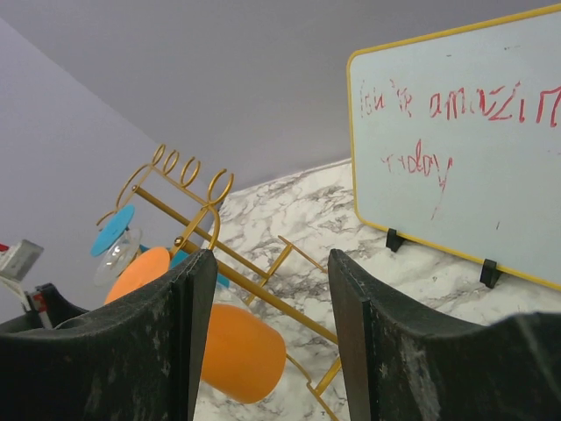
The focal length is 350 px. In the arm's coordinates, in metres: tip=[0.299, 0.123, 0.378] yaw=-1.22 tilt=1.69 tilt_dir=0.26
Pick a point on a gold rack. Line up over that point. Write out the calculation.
Gold rack: at (181, 243)
Going straight down, the gripper lands: below the image
Error right in the image ~ -0.119 m
Error up in the image ~ 0.100 m
Image right, in the arm's axes = (cos(yaw), sin(yaw)) = (cos(-1.22), sin(-1.22)) = (0.344, -0.939)
Image up, in the arm's axes = (-sin(yaw), cos(yaw)) = (0.939, 0.344)
Move = error right * image right + error up * image up = -0.119 * (0.344, -0.939) + 0.100 * (0.939, 0.344) = (0.053, 0.146) m
New position = tip + move = (0.299, 0.123) + (0.053, 0.146) = (0.352, 0.269) m
Distance to move = sqrt(0.053**2 + 0.146**2) = 0.155 m
Lined up before the move (within 0.02 m)? 0.155 >= 0.02, so no
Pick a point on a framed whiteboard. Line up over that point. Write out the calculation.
Framed whiteboard: at (454, 109)
Going straight down, the gripper lands: below the image
Error right in the image ~ 0.134 m
Error up in the image ~ 0.291 m
Image right, in the arm's axes = (cos(yaw), sin(yaw)) = (cos(-1.22), sin(-1.22)) = (0.344, -0.939)
Image up, in the arm's axes = (-sin(yaw), cos(yaw)) = (0.939, 0.344)
Move = error right * image right + error up * image up = 0.134 * (0.344, -0.939) + 0.291 * (0.939, 0.344) = (0.319, -0.026) m
New position = tip + move = (0.299, 0.123) + (0.319, -0.026) = (0.618, 0.097) m
Distance to move = sqrt(0.319**2 + (-0.026)**2) = 0.320 m
Lined up before the move (within 0.02 m)? 0.320 >= 0.02, so no
